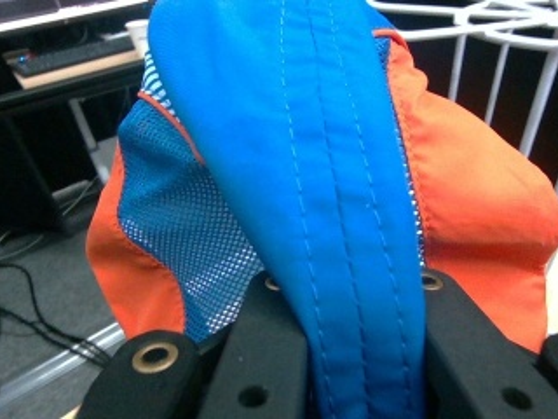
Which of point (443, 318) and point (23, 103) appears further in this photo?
point (23, 103)

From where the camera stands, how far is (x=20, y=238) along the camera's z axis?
1.740m

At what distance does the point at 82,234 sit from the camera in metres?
1.732

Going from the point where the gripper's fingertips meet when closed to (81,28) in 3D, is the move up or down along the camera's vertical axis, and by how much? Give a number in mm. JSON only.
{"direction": "up", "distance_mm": 625}

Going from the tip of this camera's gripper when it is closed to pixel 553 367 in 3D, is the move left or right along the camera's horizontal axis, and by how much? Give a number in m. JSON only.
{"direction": "right", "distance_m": 0.029}

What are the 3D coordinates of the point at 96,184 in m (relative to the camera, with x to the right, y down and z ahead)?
(-0.947, -0.131, 2.011)

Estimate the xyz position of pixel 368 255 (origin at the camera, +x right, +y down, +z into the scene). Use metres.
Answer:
(0.016, 0.008, 0.067)

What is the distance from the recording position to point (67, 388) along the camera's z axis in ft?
3.709

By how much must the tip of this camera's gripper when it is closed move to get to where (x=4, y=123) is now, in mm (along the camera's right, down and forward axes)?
(-884, -276, 1122)

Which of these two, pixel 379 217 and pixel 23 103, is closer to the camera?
pixel 379 217

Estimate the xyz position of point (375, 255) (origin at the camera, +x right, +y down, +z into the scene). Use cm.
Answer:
(1.7, 0.8, 6.7)

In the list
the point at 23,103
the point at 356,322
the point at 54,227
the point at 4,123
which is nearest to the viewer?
the point at 356,322

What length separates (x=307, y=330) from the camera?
0.067m

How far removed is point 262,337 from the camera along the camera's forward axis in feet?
0.216

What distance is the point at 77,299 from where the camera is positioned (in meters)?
1.434

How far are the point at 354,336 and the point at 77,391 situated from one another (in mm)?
1312

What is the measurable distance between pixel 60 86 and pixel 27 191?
70.2 centimetres

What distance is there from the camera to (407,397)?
66mm

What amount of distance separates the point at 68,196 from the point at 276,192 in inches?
85.03

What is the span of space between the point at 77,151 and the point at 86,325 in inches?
37.60

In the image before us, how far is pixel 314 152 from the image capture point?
71 millimetres

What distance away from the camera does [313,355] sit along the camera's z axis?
0.219 ft

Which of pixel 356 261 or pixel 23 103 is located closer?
pixel 356 261

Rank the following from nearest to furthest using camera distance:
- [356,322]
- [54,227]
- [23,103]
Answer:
[356,322] < [23,103] < [54,227]

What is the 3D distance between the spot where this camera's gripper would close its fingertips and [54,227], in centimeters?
169.7

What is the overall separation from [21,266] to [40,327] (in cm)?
40.0
